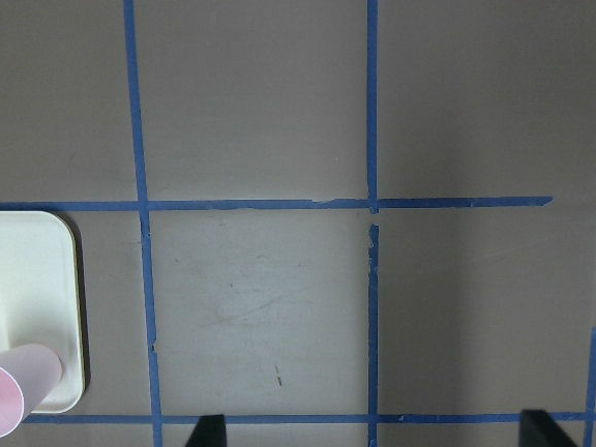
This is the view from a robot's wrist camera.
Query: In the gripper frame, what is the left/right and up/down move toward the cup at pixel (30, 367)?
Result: It's 0.316 meters to the left and 0.095 meters down in the gripper's frame.
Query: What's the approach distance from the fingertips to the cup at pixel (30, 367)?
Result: 0.305 meters ahead.
